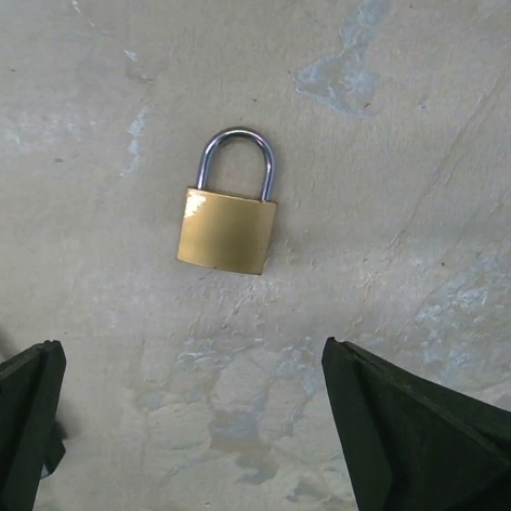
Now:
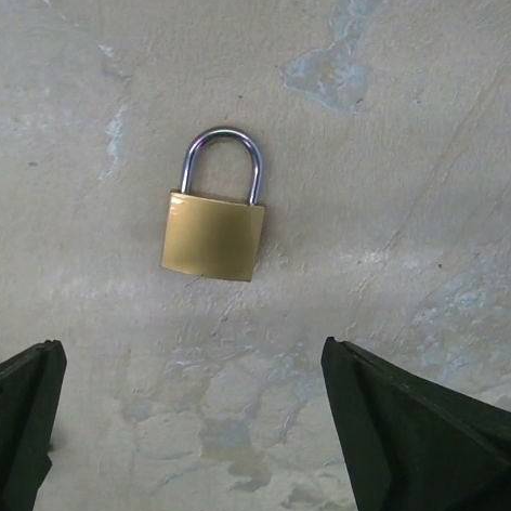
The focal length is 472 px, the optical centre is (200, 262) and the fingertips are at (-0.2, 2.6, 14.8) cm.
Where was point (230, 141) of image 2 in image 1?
[244, 141]
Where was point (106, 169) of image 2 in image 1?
[127, 166]
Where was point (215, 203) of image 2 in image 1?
[230, 199]
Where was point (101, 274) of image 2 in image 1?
[119, 266]
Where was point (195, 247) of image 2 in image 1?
[209, 241]
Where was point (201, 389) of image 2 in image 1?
[212, 380]
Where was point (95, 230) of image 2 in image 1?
[115, 223]
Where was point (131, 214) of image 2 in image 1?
[149, 209]
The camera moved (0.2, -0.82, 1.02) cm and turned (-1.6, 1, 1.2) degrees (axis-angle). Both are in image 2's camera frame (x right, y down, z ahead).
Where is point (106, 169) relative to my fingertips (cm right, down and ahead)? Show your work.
Match in image 1: (127, 166)
Lens distortion: small
Corrected for the turn = (127, 166) rotated by (1.6, -1, -1.2) degrees = (116, 154)
Shift in y = 154 − 169 = -15 px
Pixels from centre = 154 − 262 = -108 px
Depth = (focal length × move down − pixels from centre × move ahead) / shift = (472 × (-0.82) − (-108) × 1.02) / (-15) = (-387.04 − (-110.16)) / (-15) = -276.88 / (-15) = 18.5 cm
Right of the camera = (x − centre x) × depth / focal length = (106 − 200) × 18.5 / 472 = -3.7 cm
Down from the camera = (y − centre y) × depth / focal length = (169 − 262) × 18.5 / 472 = -3.6 cm
Offset = (right, down, depth) − fingertips = (-3.7, -3.6, 18.5) − (-0.2, 2.6, 14.8) = (-3.5, -6.2, 3.7) cm
Between the fingers? no
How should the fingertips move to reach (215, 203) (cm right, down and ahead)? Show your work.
Match in image 1: (230, 199)
Lens distortion: small
Corrected for the turn = (230, 199) rotated by (1.6, -1, -1.2) degrees = (220, 185)
Shift in y = 185 − 203 = -18 px
Pixels from centre = 185 − 262 = -77 px
Depth = (focal length × move down − pixels from centre × move ahead) / shift = (472 × (-0.82) − (-77) × 1.02) / (-18) = (-387.04 − (-78.54)) / (-18) = -308.5 / (-18) = 17.1 cm
Right of the camera = (x − centre x) × depth / focal length = (215 − 200) × 17.1 / 472 = 0.5 cm
Down from the camera = (y − centre y) × depth / focal length = (203 − 262) × 17.1 / 472 = -2.1 cm
Offset = (right, down, depth) − fingertips = (0.5, -2.1, 17.1) − (-0.2, 2.6, 14.8) = (0.7, -4.7, 2.3) cm
Between the fingers? no
